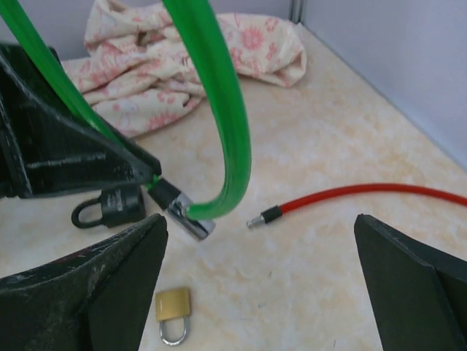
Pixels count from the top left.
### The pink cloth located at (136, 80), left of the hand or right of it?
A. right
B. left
B

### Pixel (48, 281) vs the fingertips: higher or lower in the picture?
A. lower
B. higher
A

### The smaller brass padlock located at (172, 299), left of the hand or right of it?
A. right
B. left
B

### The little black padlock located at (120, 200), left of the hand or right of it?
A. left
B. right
A

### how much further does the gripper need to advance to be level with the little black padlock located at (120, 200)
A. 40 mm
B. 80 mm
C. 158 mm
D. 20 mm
C

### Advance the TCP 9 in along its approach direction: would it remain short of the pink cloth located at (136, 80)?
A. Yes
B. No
A

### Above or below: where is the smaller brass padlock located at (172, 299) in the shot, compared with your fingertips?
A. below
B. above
A

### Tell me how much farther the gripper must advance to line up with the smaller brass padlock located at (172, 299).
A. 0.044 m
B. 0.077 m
A

